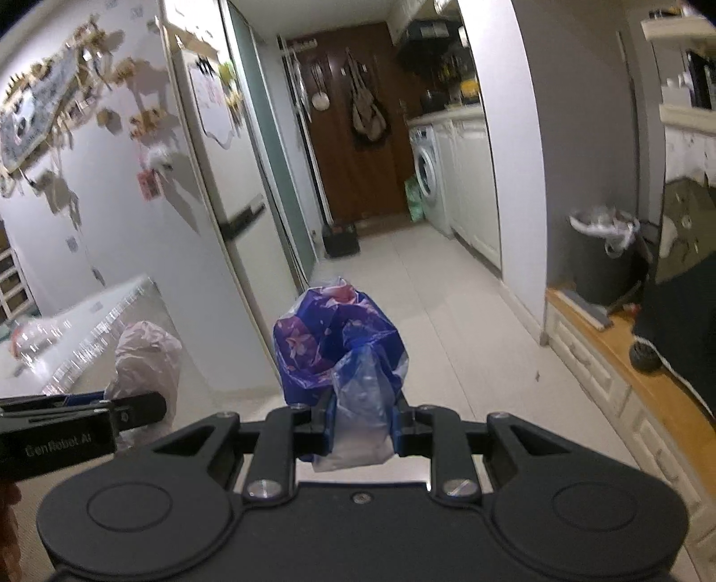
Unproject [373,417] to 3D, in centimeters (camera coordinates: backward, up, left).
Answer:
(-12.2, -4.0, -0.2)

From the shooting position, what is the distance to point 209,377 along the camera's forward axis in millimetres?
1277

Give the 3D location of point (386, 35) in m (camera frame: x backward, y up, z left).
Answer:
(-2.280, 2.537, -0.179)

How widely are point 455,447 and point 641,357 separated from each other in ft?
2.95

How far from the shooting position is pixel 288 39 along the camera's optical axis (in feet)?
7.05

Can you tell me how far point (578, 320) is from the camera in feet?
2.99

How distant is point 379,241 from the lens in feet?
8.93

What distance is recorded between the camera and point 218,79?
1.01 m

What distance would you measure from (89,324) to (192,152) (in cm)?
75.3

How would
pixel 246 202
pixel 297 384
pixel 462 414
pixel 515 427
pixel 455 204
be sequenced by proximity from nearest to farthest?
pixel 515 427
pixel 297 384
pixel 462 414
pixel 246 202
pixel 455 204

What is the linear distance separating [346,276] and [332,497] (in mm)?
2186

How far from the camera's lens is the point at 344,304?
174mm

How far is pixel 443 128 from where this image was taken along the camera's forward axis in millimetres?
1778

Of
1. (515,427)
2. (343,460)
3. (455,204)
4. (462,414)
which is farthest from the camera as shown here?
(455,204)

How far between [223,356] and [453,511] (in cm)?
132.8

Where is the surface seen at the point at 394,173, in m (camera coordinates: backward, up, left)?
(-2.920, 1.284, -0.261)

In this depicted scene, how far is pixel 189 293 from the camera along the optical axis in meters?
1.09

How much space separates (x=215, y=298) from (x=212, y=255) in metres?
0.16

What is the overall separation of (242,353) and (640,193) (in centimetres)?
157.3

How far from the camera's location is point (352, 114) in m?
2.63

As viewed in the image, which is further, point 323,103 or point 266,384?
point 323,103

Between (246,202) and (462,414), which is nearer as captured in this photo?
(462,414)

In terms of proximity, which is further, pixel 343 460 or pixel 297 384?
pixel 297 384
